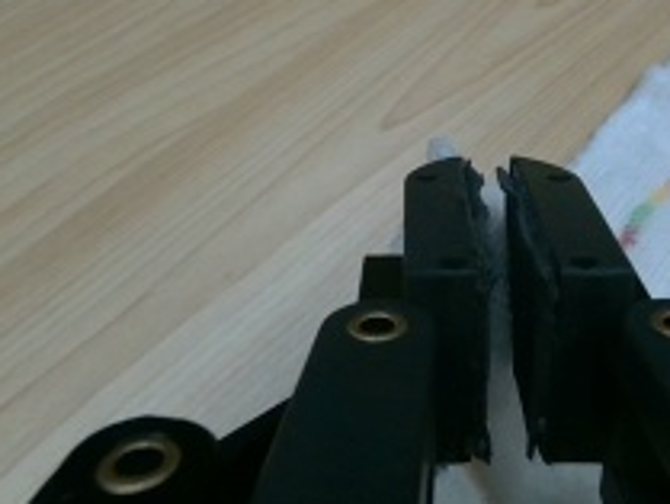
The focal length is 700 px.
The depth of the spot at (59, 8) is 243 millimetres.
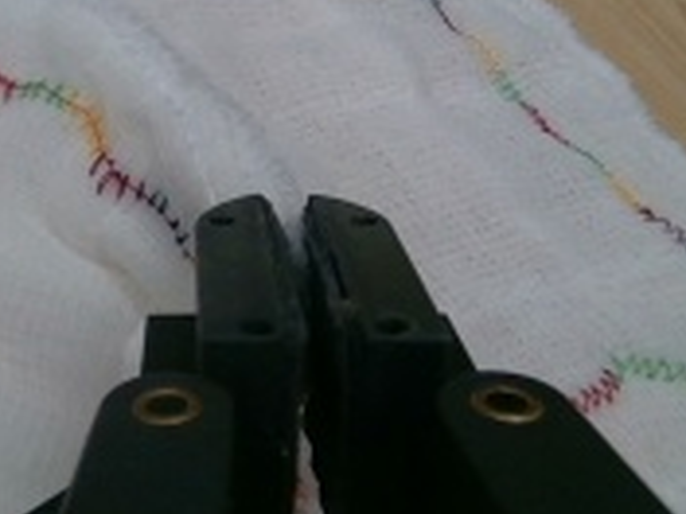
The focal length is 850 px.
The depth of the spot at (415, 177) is 167 millimetres.
